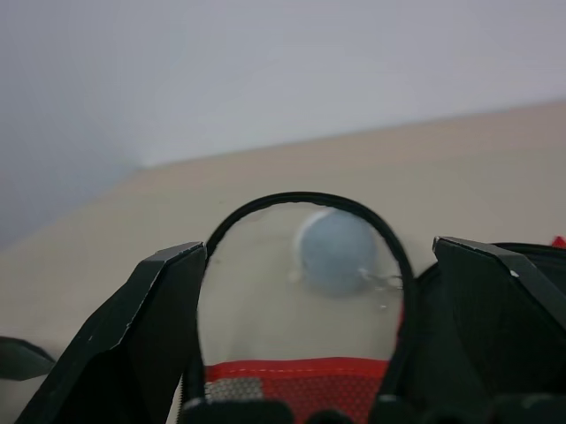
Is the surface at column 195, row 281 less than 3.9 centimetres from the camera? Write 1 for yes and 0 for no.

0

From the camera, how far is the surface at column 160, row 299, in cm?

7.0 centimetres

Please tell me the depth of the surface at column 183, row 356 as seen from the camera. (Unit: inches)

3.1 inches

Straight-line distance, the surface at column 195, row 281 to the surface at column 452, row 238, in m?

0.071 metres

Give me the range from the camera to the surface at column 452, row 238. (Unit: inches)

3.8 inches

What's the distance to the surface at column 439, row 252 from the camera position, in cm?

9.8 centimetres

